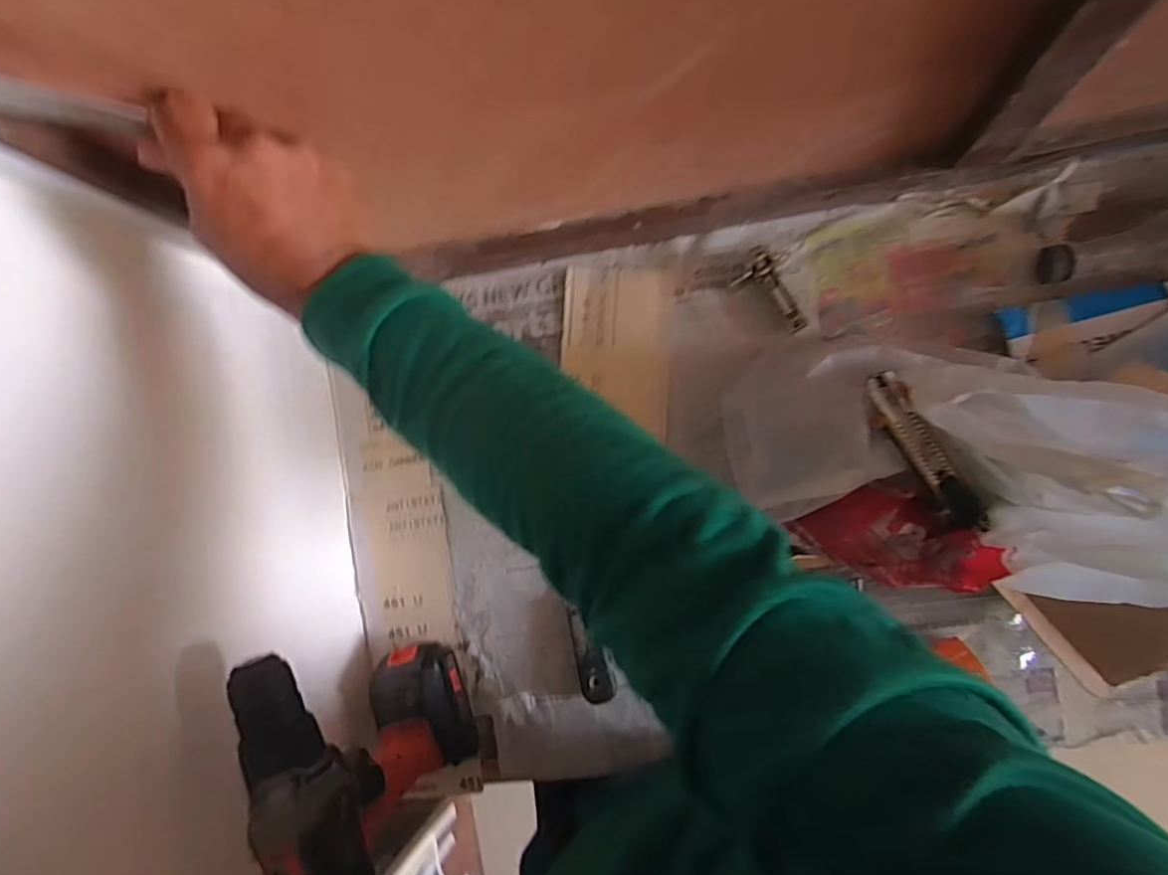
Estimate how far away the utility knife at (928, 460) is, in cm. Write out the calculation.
Edges: (872, 376), (977, 530)
True span across the view ~ 14.2 cm
Span in the image = sqrt((977 - 872)**2 + (530 - 376)**2) = 186 px
Focal length ~ 610 px
Distance = focal length * true span / span in the image = 610 * 14.2 / 186 = 46.6 cm
